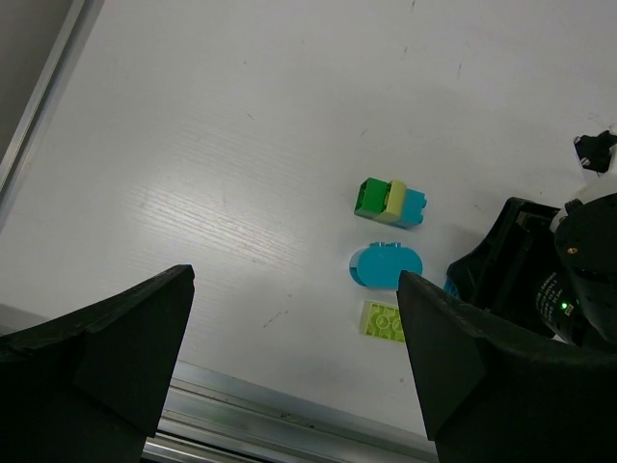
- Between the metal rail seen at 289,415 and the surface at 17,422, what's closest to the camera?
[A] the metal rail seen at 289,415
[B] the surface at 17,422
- [B] the surface at 17,422
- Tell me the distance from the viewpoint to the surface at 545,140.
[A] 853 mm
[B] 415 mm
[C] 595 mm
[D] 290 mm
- [B] 415 mm
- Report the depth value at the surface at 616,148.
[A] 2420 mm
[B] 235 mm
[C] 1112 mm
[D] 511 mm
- [B] 235 mm
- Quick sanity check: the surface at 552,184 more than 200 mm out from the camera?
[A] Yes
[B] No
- [A] Yes
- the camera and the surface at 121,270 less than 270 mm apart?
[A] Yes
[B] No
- [B] No
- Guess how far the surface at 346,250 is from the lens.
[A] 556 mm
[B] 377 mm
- [B] 377 mm
